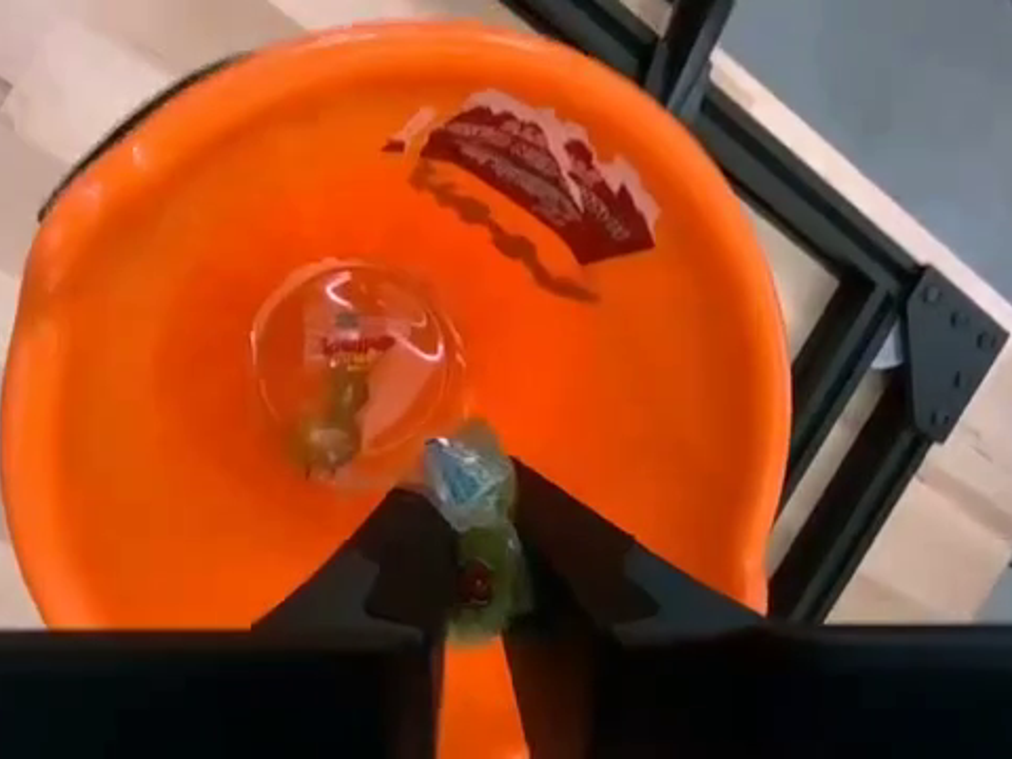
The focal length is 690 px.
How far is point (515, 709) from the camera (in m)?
0.166
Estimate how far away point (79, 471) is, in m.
0.133
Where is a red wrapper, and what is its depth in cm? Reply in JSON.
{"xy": [526, 157], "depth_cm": 17.0}
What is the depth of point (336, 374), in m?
0.255
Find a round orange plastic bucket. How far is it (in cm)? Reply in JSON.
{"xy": [167, 275], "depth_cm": 16.0}
